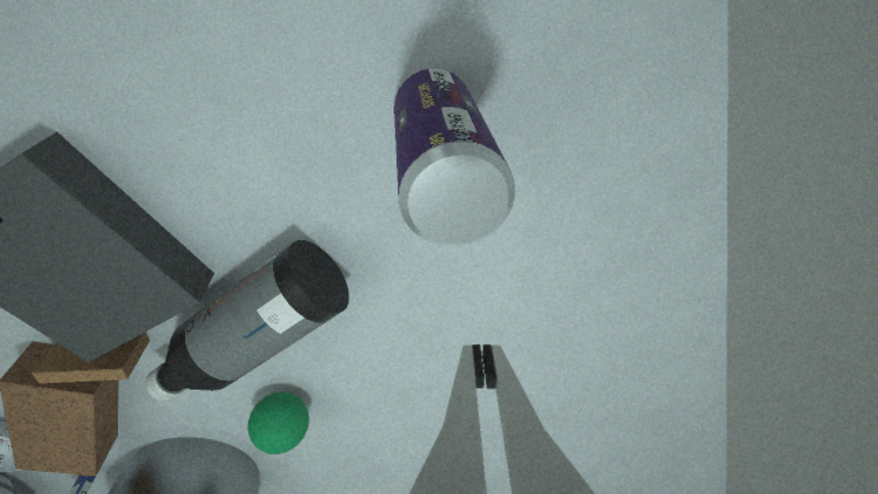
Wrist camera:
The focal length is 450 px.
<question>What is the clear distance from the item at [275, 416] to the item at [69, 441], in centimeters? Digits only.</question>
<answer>12.3</answer>
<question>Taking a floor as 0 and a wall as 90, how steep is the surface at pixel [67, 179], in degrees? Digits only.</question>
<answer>90</answer>
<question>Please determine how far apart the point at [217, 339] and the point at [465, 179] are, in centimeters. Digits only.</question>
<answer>24.4</answer>
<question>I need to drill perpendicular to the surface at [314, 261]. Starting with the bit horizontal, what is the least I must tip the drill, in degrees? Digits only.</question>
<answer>0</answer>
